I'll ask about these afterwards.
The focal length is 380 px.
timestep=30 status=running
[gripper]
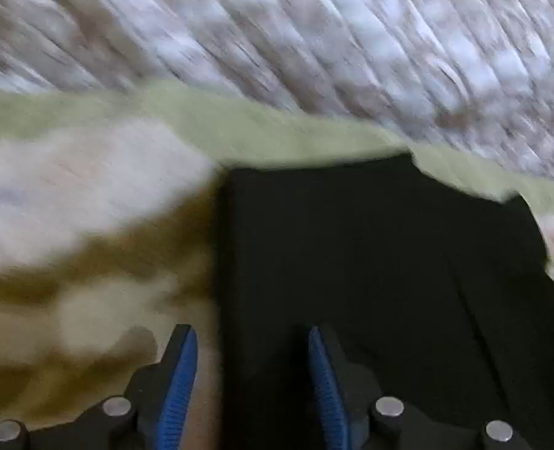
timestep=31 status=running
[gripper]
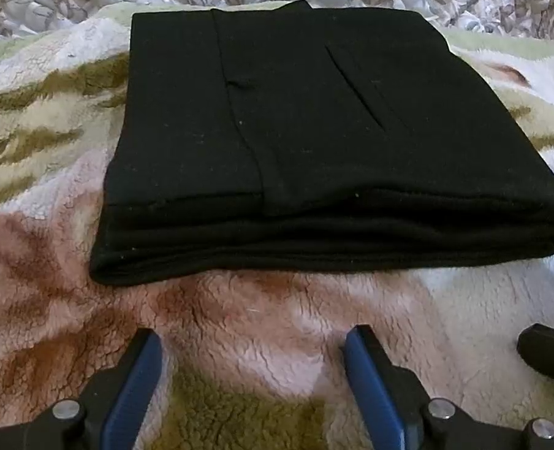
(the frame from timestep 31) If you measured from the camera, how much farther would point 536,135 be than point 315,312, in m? 0.084
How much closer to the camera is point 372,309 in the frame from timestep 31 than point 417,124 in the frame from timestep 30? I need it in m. 0.188
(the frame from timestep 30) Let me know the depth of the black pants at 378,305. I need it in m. 0.148
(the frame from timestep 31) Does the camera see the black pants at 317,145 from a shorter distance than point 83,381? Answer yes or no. no
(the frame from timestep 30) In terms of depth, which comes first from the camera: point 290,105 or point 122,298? point 122,298
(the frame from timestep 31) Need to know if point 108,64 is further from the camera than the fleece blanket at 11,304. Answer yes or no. yes
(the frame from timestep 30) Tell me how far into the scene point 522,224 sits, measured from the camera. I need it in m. 0.203
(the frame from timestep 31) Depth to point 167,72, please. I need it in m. 0.170
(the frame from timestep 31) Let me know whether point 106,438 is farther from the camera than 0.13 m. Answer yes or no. no
